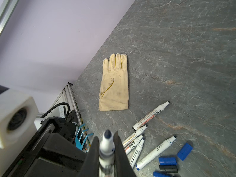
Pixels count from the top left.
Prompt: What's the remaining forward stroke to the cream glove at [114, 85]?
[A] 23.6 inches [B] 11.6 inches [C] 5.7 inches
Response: [B] 11.6 inches

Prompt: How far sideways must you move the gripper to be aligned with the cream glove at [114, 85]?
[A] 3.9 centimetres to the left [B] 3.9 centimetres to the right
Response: [B] 3.9 centimetres to the right

